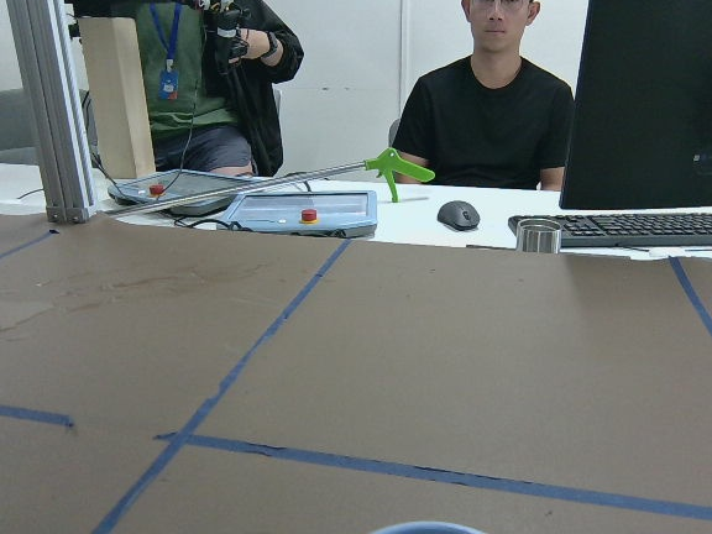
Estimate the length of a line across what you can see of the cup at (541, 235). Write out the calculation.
Actual size ≈ 5.7 cm
Edges: (515, 234), (560, 236)
Size in pixels = √((560 − 515)² + (236 − 234)²) = 45 px
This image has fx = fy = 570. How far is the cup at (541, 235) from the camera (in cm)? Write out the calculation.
Depth = focal length × actual size / size in pixels = 570 × 5.7 / 45 = 72.2 cm
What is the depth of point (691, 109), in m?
0.728
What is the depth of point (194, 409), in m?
0.413
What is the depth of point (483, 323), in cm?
53.9
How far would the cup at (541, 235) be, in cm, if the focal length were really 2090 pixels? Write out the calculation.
Depth = focal length × actual size / size in pixels = 2090 × 5.7 / 45 = 264.7 cm
